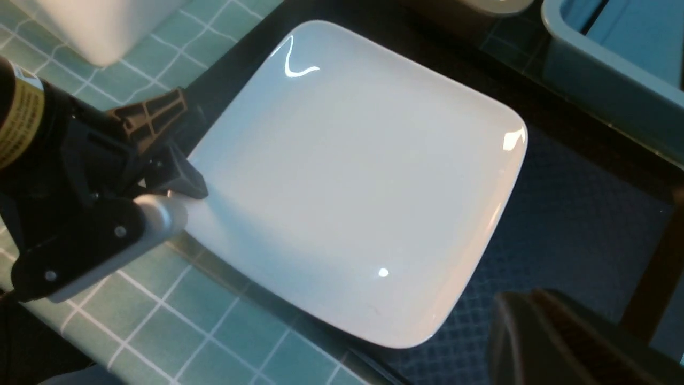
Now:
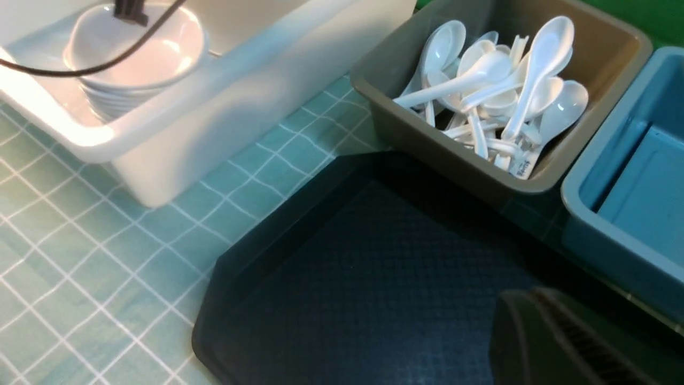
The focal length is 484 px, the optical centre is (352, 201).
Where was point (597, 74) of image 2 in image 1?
out of view
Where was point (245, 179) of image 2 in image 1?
[200, 30]
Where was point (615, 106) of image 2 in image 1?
out of view
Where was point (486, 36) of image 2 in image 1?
out of view
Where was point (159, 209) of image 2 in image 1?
[110, 68]
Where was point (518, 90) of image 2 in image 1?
out of view
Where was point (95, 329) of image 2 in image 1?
hidden
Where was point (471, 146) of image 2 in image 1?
out of view
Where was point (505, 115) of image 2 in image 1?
out of view
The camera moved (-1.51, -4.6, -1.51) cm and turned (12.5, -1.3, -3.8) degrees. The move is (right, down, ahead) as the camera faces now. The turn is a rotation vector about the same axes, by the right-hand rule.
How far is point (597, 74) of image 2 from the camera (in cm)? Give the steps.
Match in image 1: out of view, so can't triangulate
Estimated depth ≈ 59.9 cm
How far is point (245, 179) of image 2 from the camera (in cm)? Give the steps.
Match in image 1: (200, 30)
Lens distortion: small
With the camera's turn undone = (200, 30) rotated by (-12.5, 1.3, 3.8) degrees = (227, 134)
Shift in y = 134 - 179 = -45 px
Pixels from centre = 134 - 201 = -67 px
Depth = (focal length * move down - pixels from centre * move ahead) / shift = (484 * (-4.6) - (-67) * (-1.51)) / (-45) = (-2226.4 - 101.17) / (-45) = -2327.57 / (-45) = 51.7 cm
